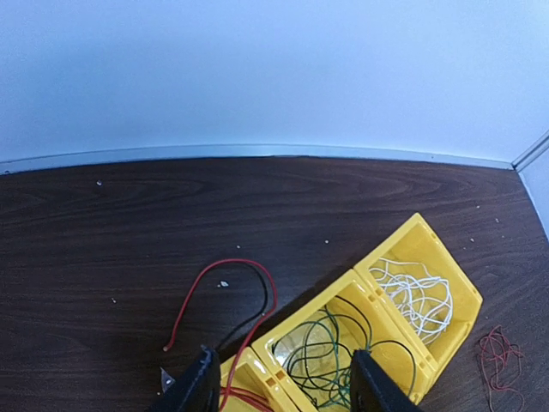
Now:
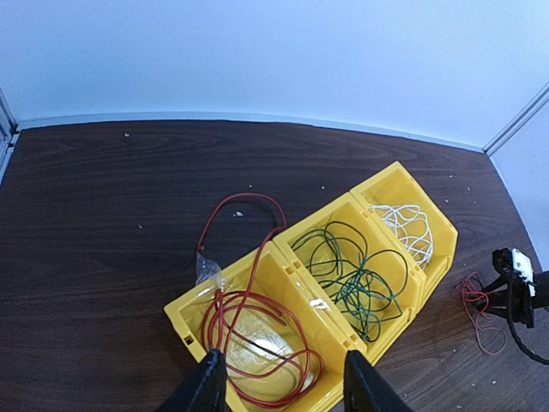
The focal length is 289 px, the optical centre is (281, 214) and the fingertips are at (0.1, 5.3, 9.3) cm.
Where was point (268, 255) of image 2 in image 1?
[245, 366]
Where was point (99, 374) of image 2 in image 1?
out of view
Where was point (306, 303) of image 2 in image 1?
out of view
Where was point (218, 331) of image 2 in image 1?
out of view
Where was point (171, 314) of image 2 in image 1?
out of view
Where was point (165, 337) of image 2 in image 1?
out of view
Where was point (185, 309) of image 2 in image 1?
out of view
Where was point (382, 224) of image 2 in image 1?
[391, 307]
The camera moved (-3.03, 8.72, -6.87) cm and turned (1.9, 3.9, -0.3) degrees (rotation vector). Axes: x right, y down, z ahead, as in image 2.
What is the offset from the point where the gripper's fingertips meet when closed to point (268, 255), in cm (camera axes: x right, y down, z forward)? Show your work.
Match in image 1: (245, 366)
Lens distortion: too large to triangulate
Depth by eye: about 27.1 cm
Right of the camera = (x - centre x) * depth / focal length = (268 - 281) * 27.1 / 289 = -1.2 cm
Down from the camera = (y - centre y) * depth / focal length = (255 - 214) * 27.1 / 289 = 3.8 cm
From the fingertips = (right, down, depth) - fingertips = (-1.2, 3.8, 27.1) - (0.1, 5.3, 9.3) = (-1.3, -1.5, 17.8) cm
Would the fingertips close on that exact spot? no
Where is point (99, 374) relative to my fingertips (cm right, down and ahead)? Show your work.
Match in image 1: out of view, so can't triangulate
Depth by eye: about 22.9 cm
Right of the camera: about -19.0 cm
Down from the camera: about 16.7 cm
From the fingertips = (right, down, depth) - fingertips = (-19.0, 16.7, 22.9) - (0.1, 5.3, 9.3) = (-19.1, 11.4, 13.6) cm
Would the fingertips close on that exact spot? no
